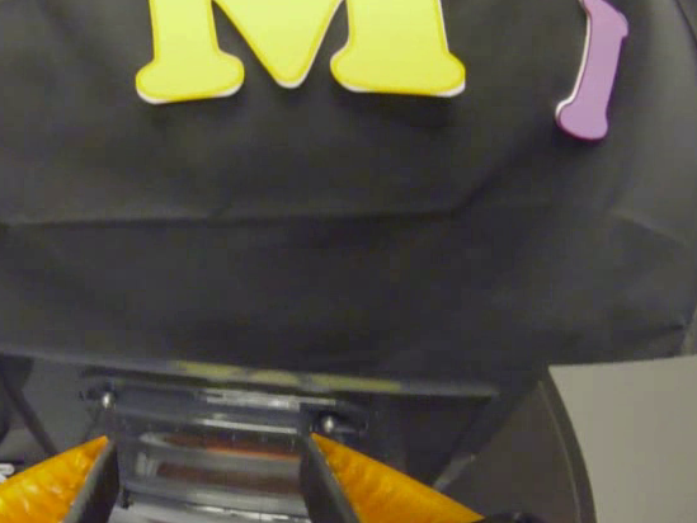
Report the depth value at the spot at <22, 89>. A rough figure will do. Approximately 13 inches
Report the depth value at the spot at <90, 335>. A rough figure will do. Approximately 24 inches
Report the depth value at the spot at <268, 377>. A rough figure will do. Approximately 10 inches
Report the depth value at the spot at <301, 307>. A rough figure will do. Approximately 25 inches
